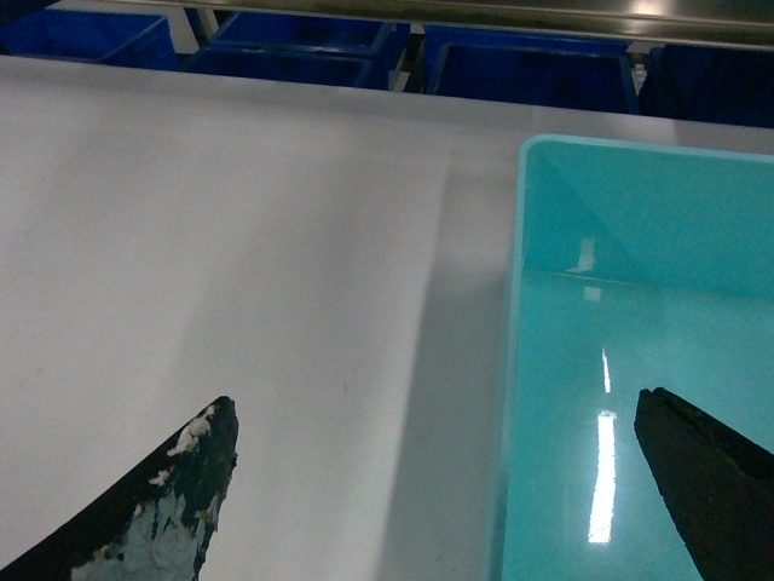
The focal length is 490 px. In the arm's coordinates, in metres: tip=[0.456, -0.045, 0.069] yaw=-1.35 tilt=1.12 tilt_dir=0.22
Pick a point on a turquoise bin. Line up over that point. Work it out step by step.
Turquoise bin: pixel (630, 363)
Going straight down, the gripper lands at: (427, 531)
Offset right in the picture ~ 0.118 m
Offset up in the picture ~ 0.081 m
Picture right, in the arm's axes = (cos(yaw), sin(yaw)) = (cos(-1.35), sin(-1.35)) = (0.219, -0.976)
Picture up, in the arm's axes = (-sin(yaw), cos(yaw)) = (0.976, 0.219)
Move = offset right * picture right + offset up * picture up = 0.118 * (0.219, -0.976) + 0.081 * (0.976, 0.219) = (0.105, -0.097) m
New position = tip + move = (0.456, -0.045) + (0.105, -0.097) = (0.561, -0.142) m
Distance to move = sqrt(0.105**2 + (-0.097)**2) = 0.143 m
Lined up before the move (within 0.02 m)? 0.143 >= 0.02, so no
